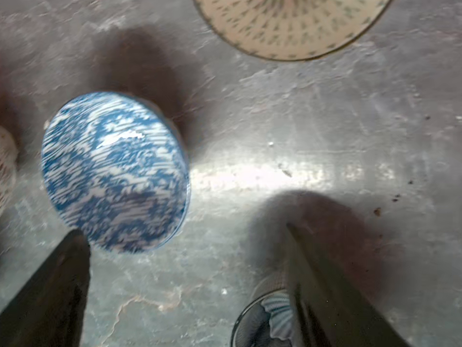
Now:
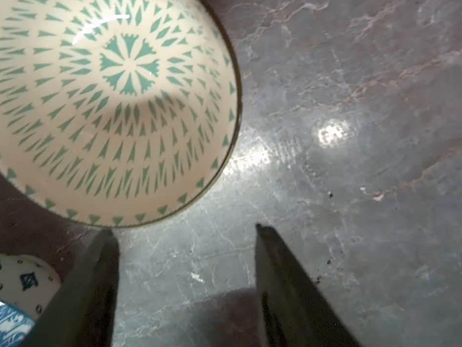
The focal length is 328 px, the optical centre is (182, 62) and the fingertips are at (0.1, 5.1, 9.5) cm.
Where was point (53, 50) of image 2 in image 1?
out of view
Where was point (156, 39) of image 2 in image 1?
out of view
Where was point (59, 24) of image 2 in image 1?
out of view
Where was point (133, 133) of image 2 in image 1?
[277, 15]
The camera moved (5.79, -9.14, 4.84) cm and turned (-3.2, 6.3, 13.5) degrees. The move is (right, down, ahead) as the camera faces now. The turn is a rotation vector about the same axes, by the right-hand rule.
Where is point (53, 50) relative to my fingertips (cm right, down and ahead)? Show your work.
Same point in image 1: out of view, so can't triangulate
Estimated depth ≈ 17.6 cm
Right of the camera = (x − centre x) × depth / focal length = (53 − 182) × 17.6 / 328 = -6.9 cm
Down from the camera = (y − centre y) × depth / focal length = (50 − 62) × 17.6 / 328 = -0.6 cm
From the fingertips = (right, down, depth) − fingertips = (-6.9, -0.6, 17.6) − (0.1, 5.1, 9.5) = (-7.0, -5.7, 8.1) cm
Would closing now pinch that exact spot? no
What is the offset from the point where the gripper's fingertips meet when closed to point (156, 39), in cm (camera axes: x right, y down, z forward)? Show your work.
Same point in image 1: out of view, so can't triangulate
Estimated depth ≈ 17.8 cm
Right of the camera = (x − centre x) × depth / focal length = (156 − 182) × 17.8 / 328 = -1.4 cm
Down from the camera = (y − centre y) × depth / focal length = (39 − 62) × 17.8 / 328 = -1.2 cm
From the fingertips = (right, down, depth) − fingertips = (-1.4, -1.2, 17.8) − (0.1, 5.1, 9.5) = (-1.5, -6.3, 8.3) cm
Would closing now pinch that exact spot? no
